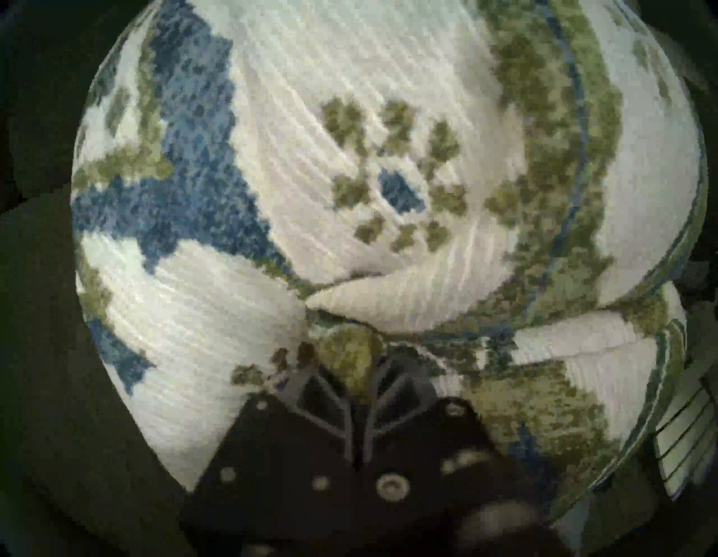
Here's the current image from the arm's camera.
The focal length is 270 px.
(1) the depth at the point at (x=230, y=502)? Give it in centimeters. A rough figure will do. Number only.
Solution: 5
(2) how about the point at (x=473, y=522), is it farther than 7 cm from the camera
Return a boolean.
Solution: False
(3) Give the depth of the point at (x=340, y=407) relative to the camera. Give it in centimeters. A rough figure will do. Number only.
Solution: 8
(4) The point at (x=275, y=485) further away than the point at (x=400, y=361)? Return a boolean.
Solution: False
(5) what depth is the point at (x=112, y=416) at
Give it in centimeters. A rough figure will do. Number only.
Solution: 12
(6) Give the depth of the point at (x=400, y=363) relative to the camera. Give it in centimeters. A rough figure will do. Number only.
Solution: 10
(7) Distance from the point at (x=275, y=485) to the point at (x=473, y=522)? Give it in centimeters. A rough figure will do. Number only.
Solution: 4
